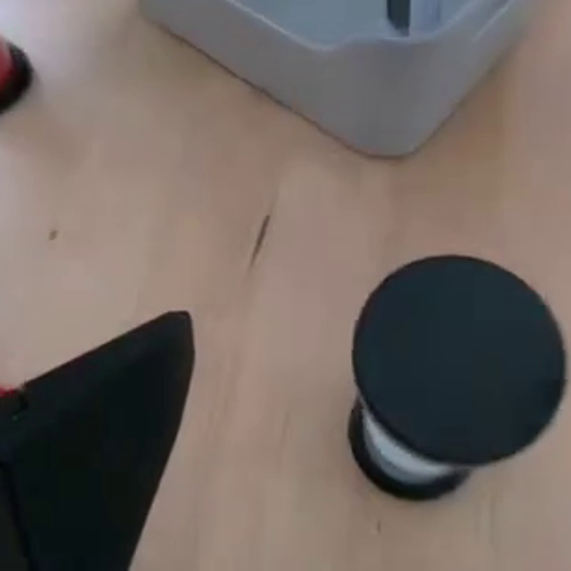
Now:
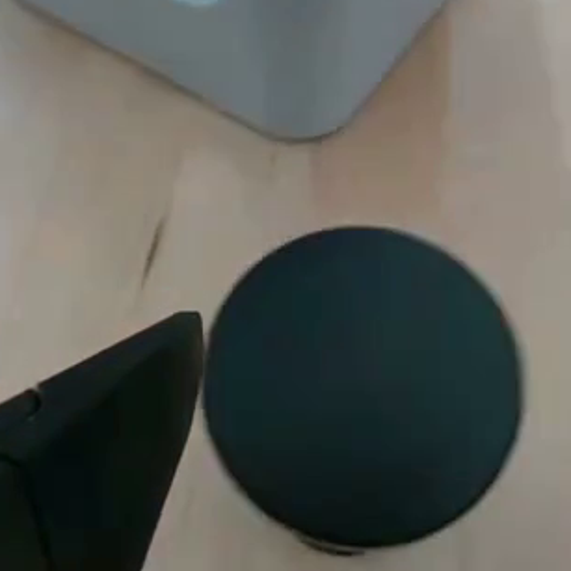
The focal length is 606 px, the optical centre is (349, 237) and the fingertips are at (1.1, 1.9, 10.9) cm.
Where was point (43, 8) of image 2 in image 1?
[180, 34]
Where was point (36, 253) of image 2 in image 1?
[167, 233]
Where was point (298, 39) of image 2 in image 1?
[395, 84]
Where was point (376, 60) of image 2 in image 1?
[452, 96]
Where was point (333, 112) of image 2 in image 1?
[414, 137]
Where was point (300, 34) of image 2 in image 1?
[397, 81]
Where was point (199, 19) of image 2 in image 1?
[320, 65]
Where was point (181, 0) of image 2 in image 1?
[304, 46]
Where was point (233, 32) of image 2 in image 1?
[343, 75]
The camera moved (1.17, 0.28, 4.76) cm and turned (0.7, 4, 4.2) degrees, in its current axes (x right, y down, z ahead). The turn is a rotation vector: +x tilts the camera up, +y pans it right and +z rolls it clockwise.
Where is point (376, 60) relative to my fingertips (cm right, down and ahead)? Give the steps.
Match in image 1: (452, 96)
Lens distortion: small
Without the rotation = (452, 96) rotated by (-0.7, -4, -4.2) degrees = (399, 99)
Shift in y = 99 - 60 = 39 px
Pixels from centre = 99 - 237 = -138 px
Depth = (focal length * move down - pixels from centre * move ahead) / shift = (606 * 0.28 - (-138) * 4.76) / 39 = (169.68 - (-656.88)) / 39 = 826.56 / 39 = 21.2 cm
Right of the camera = (x - centre x) * depth / focal length = (376 - 349) * 21.2 / 606 = 0.9 cm
Down from the camera = (y - centre y) * depth / focal length = (60 - 237) * 21.2 / 606 = -6.2 cm
Offset = (right, down, depth) - fingertips = (0.9, -6.2, 21.2) - (1.1, 1.9, 10.9) = (-0.2, -8.1, 10.3) cm
Between the fingers? no
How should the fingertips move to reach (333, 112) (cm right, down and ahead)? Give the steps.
Match in image 1: (414, 137)
Lens distortion: small
Without the rotation = (414, 137) rotated by (-0.7, -4, -4.2) degrees = (364, 142)
Shift in x = 364 - 333 = 31 px
Pixels from centre = 364 - 349 = 15 px
Depth = (focal length * move right - pixels from centre * move ahead) / shift = (606 * 1.17 - 15 * 4.76) / 31 = (709.02 - 71.4) / 31 = 637.62 / 31 = 20.6 cm
Right of the camera = (x - centre x) * depth / focal length = (333 - 349) * 20.6 / 606 = -0.5 cm
Down from the camera = (y - centre y) * depth / focal length = (112 - 237) * 20.6 / 606 = -4.2 cm
Offset = (right, down, depth) - fingertips = (-0.5, -4.2, 20.6) - (1.1, 1.9, 10.9) = (-1.6, -6.1, 9.7) cm
Between the fingers? no
